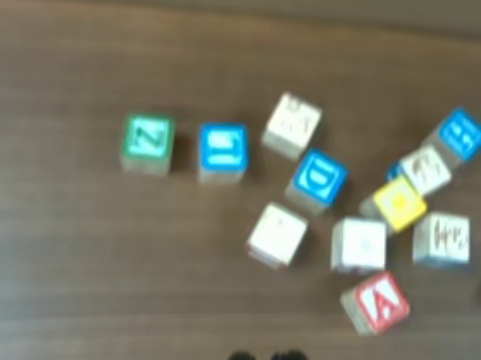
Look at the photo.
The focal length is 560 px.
The yellow-marked cube @ <395, 205> is approximately 33mm in width.
The width of the bird cube @ <376, 304> is 40mm.
Measured from the camera, the bird cube @ <376, 304> is 365mm away.
distance from the bird cube @ <376, 304> to the yellow-marked cube @ <395, 205> is roughly 69mm
